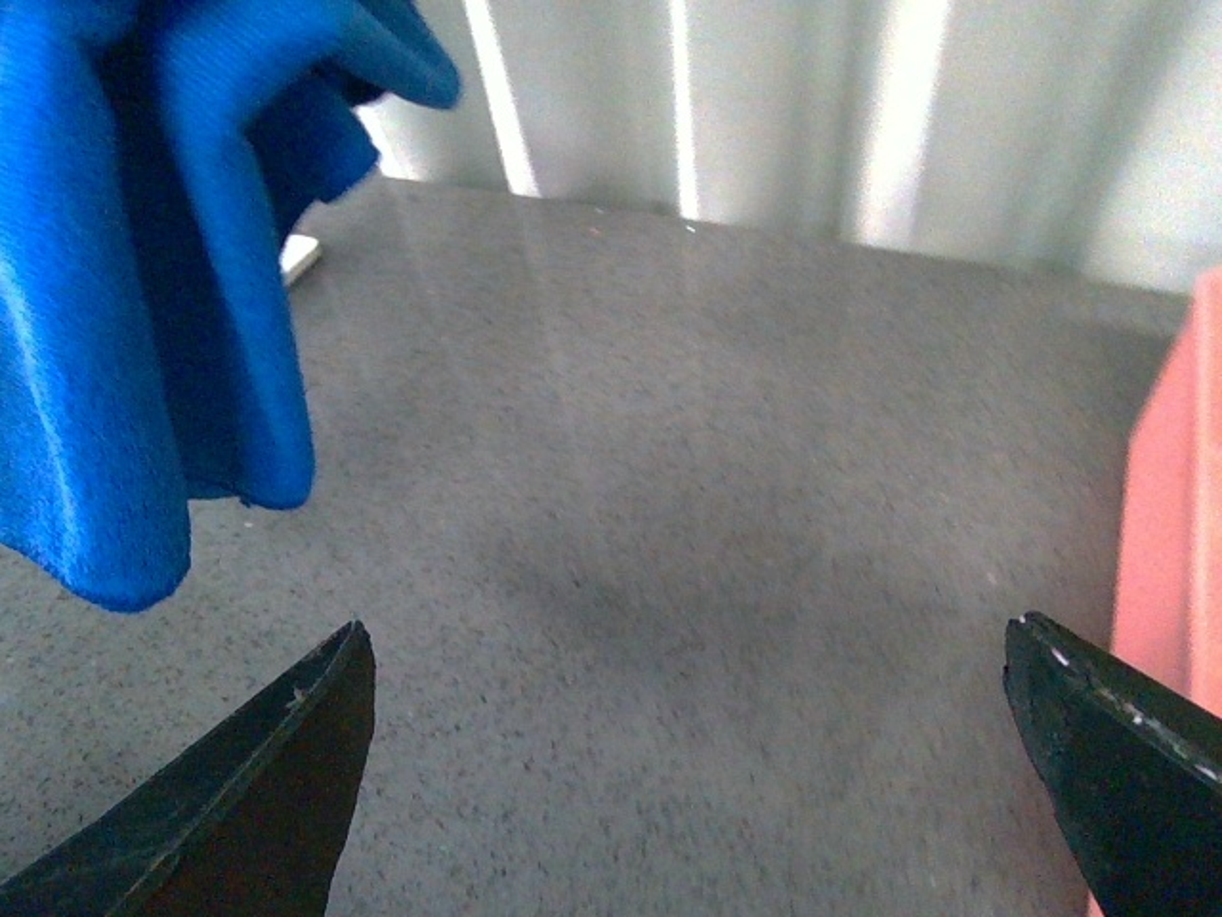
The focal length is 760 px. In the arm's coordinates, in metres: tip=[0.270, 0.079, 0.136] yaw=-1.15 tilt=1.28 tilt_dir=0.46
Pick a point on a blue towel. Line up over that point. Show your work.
Blue towel: pixel (176, 128)
Spot straight below the gripper: below the picture
Offset right in the picture ≈ -0.080 m
Offset up in the picture ≈ 0.079 m
Picture right, in the arm's axes = (cos(yaw), sin(yaw)) = (cos(-1.15), sin(-1.15)) = (0.408, -0.913)
Picture up, in the arm's axes = (-sin(yaw), cos(yaw)) = (0.913, 0.408)
Move = offset right × picture right + offset up × picture up = -0.080 × (0.408, -0.913) + 0.079 × (0.913, 0.408) = (0.039, 0.105) m
New position = tip + move = (0.270, 0.079) + (0.039, 0.105) = (0.309, 0.184) m
Length of the move = √(0.039² + 0.105²) = 0.112 m
Lined up to begin with (within 0.02 m)? 0.112 ≥ 0.02, so no
